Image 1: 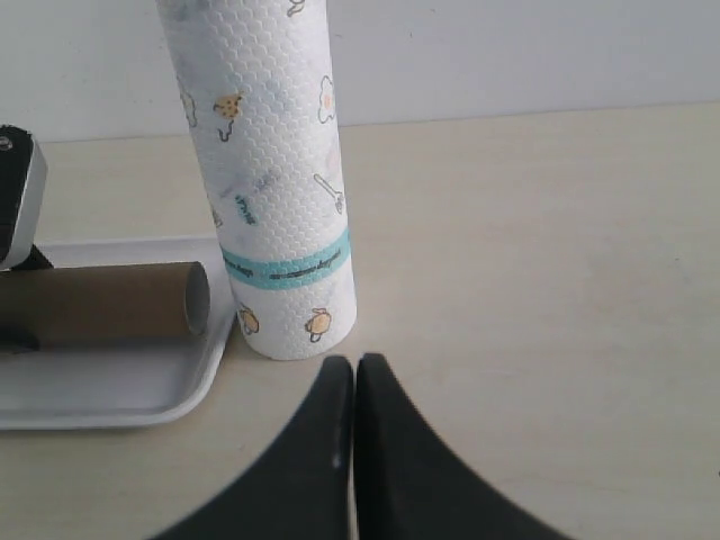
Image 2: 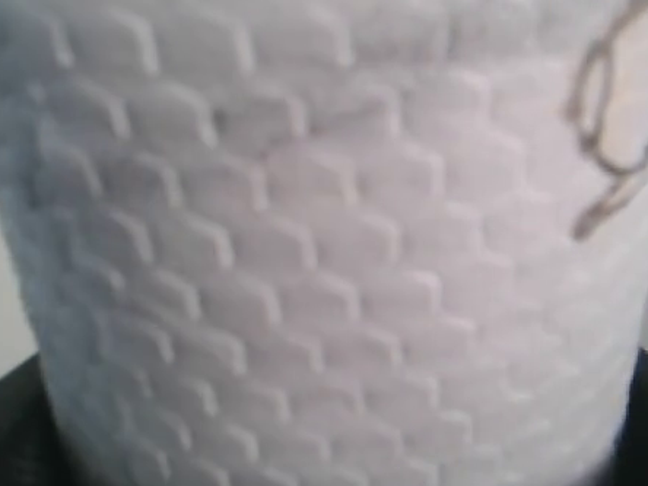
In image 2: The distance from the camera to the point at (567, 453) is 8cm.
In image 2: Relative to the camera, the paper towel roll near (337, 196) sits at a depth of 6cm.
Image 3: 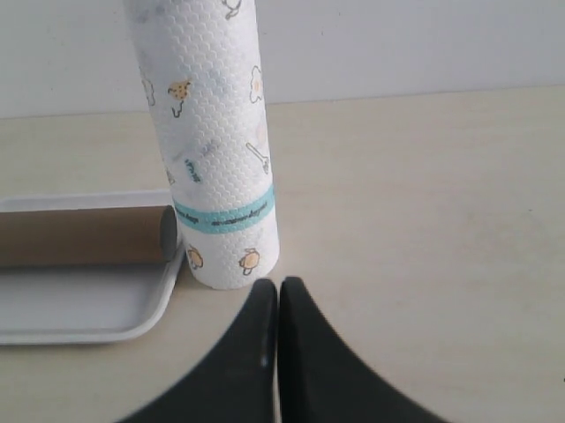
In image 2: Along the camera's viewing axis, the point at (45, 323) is 7cm out.
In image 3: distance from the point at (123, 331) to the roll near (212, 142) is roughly 16cm
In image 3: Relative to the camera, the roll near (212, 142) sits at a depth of 29cm.
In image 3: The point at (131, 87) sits 68cm from the camera.
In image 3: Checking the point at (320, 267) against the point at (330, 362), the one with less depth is the point at (330, 362).
